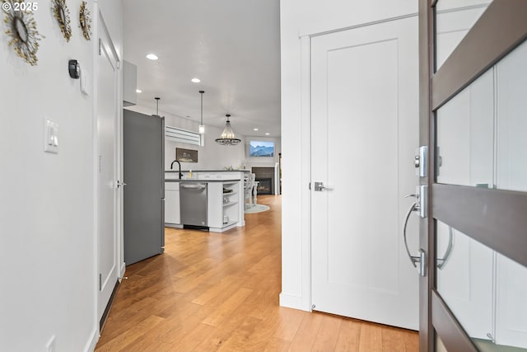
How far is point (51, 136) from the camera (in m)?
0.977
